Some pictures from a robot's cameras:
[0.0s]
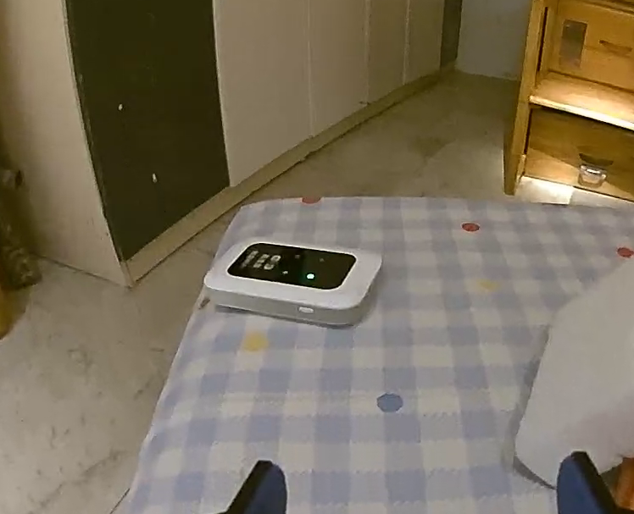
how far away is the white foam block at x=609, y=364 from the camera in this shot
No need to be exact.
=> 16 centimeters
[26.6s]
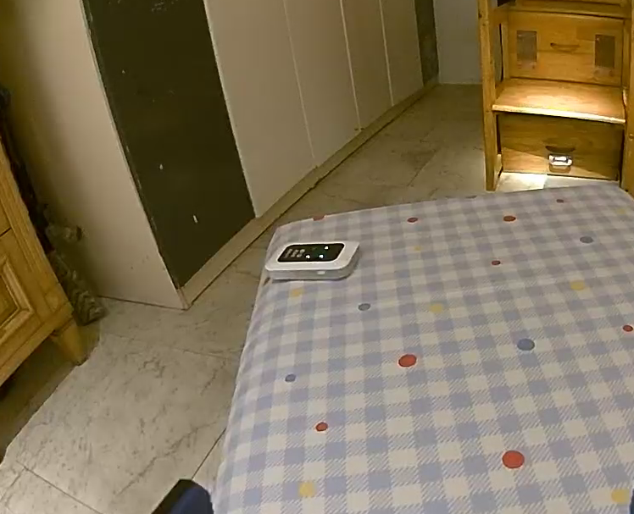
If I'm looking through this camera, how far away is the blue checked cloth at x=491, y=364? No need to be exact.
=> 38 centimeters
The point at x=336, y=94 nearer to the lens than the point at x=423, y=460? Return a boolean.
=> false
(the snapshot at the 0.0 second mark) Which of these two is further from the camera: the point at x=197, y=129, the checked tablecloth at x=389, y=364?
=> the point at x=197, y=129
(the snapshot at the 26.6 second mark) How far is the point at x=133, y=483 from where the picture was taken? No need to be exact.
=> 90 centimeters
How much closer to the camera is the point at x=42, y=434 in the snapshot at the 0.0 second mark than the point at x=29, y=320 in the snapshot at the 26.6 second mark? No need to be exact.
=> 33 centimeters
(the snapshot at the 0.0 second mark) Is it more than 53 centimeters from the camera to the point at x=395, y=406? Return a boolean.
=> false
